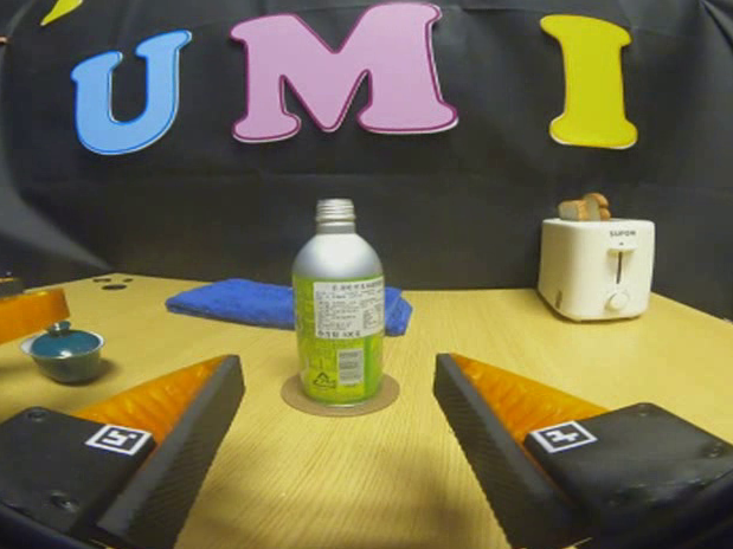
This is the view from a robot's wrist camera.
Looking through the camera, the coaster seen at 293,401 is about 30.6 cm away.
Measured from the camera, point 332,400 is 29.8 cm away.
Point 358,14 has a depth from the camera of 47.2 cm.
